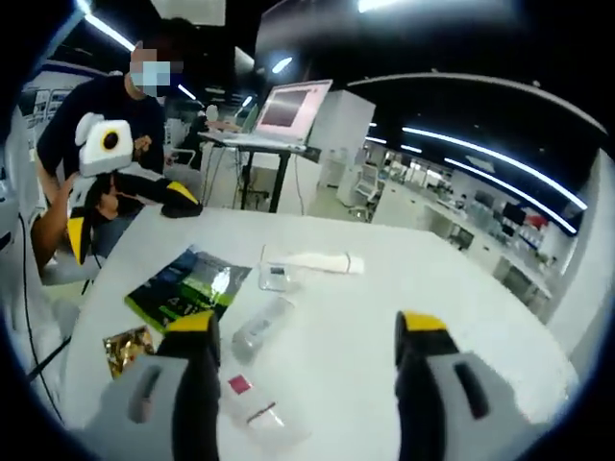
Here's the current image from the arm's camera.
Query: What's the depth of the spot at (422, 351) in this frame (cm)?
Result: Close to 6 centimeters.
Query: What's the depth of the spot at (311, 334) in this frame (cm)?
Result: Close to 22 centimeters.
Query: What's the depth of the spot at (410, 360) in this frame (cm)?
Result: Close to 7 centimeters.
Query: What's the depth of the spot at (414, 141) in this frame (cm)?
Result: Close to 443 centimeters.
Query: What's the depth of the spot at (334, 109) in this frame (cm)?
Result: Close to 414 centimeters.
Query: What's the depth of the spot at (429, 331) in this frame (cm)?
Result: Close to 8 centimeters.
